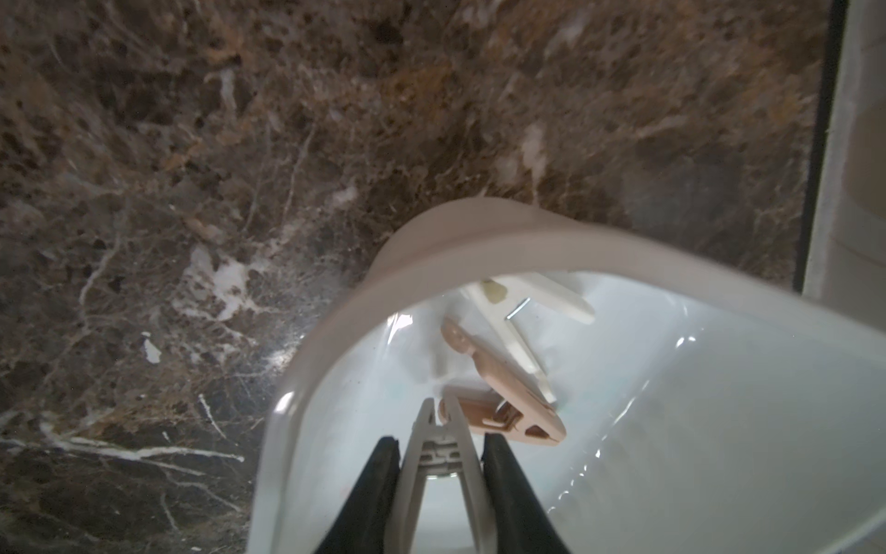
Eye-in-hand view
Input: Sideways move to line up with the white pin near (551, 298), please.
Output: 0.04 metres to the right or so.
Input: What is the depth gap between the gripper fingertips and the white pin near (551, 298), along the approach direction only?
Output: 0.03 metres.
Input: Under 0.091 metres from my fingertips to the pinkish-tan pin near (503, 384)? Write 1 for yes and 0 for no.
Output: 1
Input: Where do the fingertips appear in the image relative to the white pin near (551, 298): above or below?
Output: The fingertips appear below the white pin near (551, 298) in the image.
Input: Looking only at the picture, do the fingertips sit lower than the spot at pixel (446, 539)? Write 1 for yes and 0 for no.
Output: 0.
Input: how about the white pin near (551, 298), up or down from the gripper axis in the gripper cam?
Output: Nudge it up.
